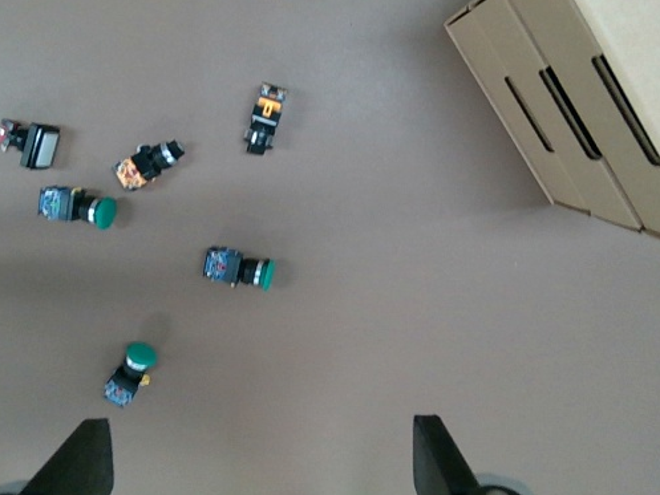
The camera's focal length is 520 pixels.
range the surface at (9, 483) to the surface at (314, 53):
27 inches
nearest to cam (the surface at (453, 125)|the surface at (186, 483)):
The surface at (453, 125)
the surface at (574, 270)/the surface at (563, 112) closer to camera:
The surface at (563, 112)
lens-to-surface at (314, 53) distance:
22 inches
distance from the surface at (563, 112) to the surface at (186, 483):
25 inches
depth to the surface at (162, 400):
26 inches
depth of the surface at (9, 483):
27 inches
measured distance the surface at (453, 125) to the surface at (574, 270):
9 inches
